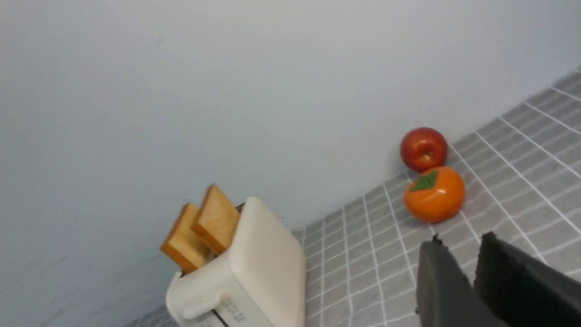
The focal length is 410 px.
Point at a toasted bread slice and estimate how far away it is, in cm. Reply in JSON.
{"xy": [184, 246], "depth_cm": 56.1}
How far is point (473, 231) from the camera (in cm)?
54.4
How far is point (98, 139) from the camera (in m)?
0.84
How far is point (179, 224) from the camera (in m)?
0.59
